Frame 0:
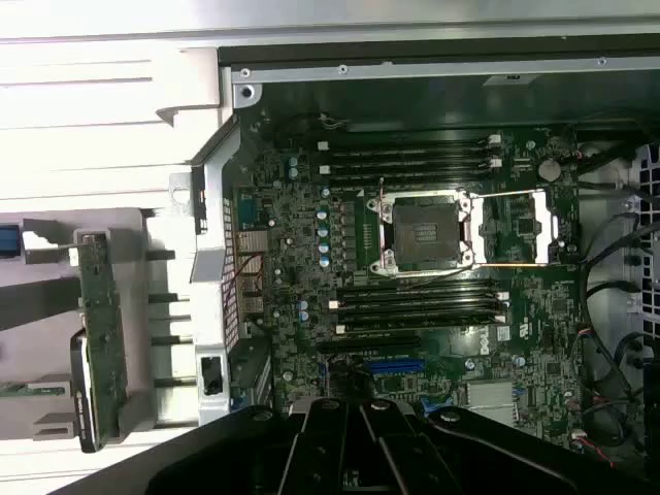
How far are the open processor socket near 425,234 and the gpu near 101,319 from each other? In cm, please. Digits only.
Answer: 27.3
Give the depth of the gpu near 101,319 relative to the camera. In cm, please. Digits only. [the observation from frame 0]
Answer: 31.1
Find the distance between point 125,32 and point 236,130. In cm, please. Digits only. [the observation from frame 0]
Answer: 23.8
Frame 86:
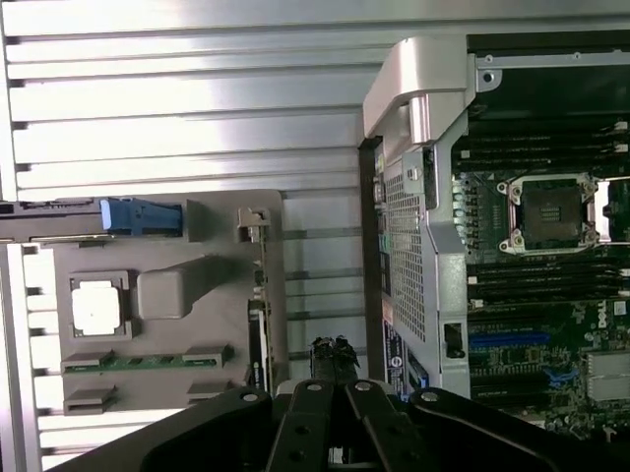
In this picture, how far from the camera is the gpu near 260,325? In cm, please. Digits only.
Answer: 29.9
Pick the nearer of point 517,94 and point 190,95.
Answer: point 517,94
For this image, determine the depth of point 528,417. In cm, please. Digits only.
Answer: 36.2
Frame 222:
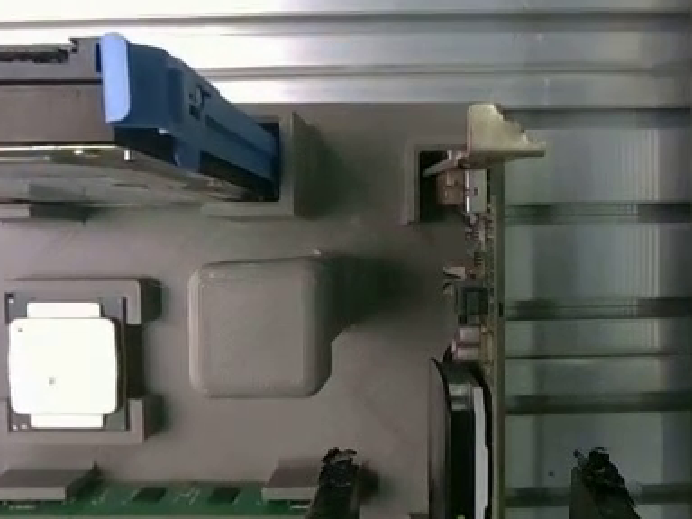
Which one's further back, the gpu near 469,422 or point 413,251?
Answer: point 413,251
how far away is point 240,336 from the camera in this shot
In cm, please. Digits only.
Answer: 15.3
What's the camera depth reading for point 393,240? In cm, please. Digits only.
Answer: 28.9
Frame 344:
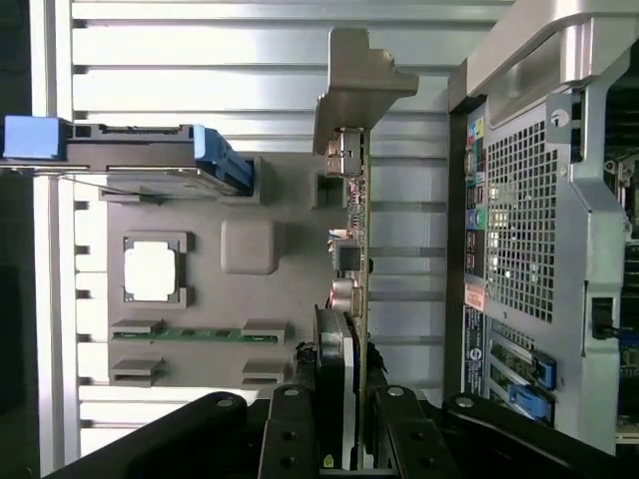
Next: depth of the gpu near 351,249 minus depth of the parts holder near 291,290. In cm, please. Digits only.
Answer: -19.7
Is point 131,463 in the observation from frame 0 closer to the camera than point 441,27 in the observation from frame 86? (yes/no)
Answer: Yes.
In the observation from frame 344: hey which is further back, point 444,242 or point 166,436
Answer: point 444,242
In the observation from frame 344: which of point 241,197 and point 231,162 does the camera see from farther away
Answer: point 241,197
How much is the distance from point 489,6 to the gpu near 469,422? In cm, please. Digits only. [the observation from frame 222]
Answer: 17.3
